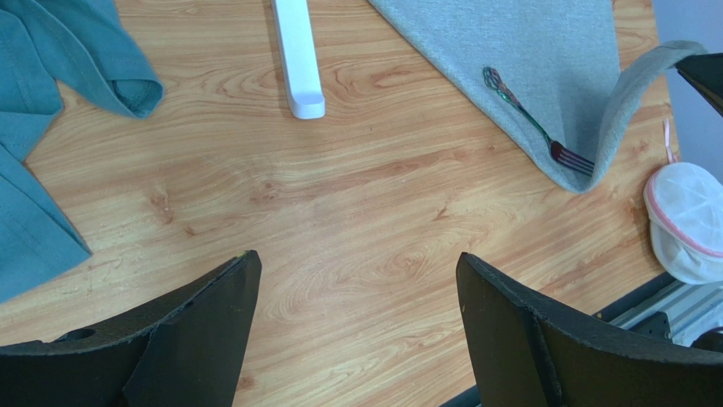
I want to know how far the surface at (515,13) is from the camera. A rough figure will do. 20 inches
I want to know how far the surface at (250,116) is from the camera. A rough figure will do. 14 inches
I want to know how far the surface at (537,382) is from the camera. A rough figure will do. 3 inches
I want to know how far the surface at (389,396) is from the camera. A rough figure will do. 16 inches
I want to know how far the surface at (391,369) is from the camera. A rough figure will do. 16 inches
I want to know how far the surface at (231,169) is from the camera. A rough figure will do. 14 inches
